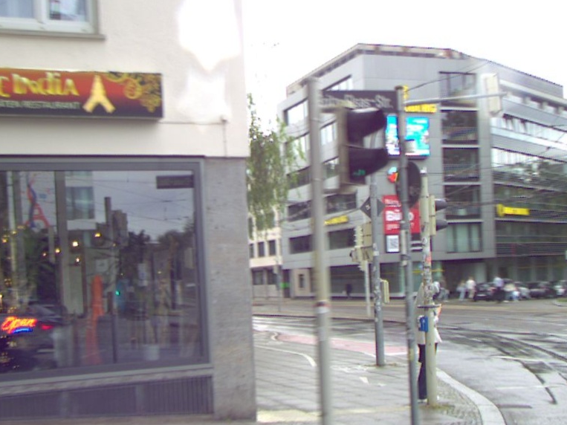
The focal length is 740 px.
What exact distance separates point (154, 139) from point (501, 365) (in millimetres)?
10611

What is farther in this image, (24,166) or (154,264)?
(154,264)

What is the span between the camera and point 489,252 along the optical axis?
64.6m

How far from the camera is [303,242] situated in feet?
247

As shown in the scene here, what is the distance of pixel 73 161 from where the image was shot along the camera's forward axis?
27.0ft

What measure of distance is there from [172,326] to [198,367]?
4.65 ft

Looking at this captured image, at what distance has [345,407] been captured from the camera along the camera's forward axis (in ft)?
32.7

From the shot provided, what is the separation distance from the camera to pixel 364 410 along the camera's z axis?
9.81 meters

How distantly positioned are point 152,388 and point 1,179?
2943mm

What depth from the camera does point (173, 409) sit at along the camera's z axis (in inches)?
333

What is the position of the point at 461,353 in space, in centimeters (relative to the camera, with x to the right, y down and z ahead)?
(437, 340, 1884)

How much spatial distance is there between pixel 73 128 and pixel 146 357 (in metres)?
2.73

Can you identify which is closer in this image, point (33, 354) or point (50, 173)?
point (33, 354)

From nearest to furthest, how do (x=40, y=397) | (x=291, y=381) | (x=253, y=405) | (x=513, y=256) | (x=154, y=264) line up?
(x=40, y=397) → (x=253, y=405) → (x=154, y=264) → (x=291, y=381) → (x=513, y=256)

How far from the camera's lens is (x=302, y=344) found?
71.0 ft

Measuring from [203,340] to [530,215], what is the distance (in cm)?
6559

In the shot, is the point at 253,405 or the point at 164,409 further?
the point at 253,405

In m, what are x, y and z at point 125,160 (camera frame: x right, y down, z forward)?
(-1.83, -0.59, 8.45)

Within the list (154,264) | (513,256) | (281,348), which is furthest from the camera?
(513,256)

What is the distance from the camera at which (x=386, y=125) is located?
552 cm

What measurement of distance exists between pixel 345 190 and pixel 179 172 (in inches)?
167

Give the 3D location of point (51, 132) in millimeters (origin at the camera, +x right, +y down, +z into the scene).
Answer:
(-2602, -869, 8130)

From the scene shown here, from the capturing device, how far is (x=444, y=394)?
11318 millimetres
